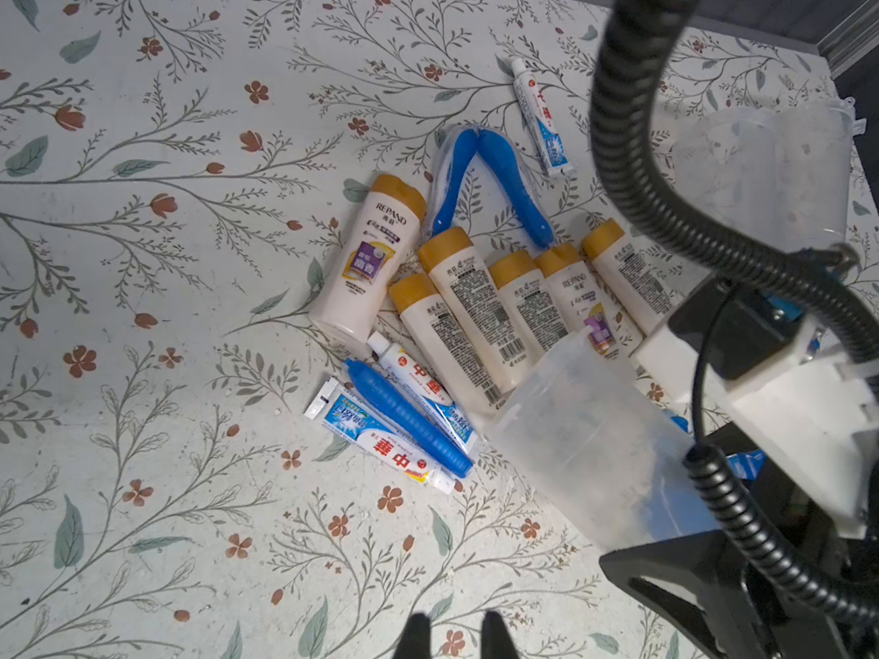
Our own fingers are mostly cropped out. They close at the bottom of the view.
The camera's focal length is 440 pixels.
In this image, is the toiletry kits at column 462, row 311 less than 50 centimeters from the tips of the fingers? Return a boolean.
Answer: true
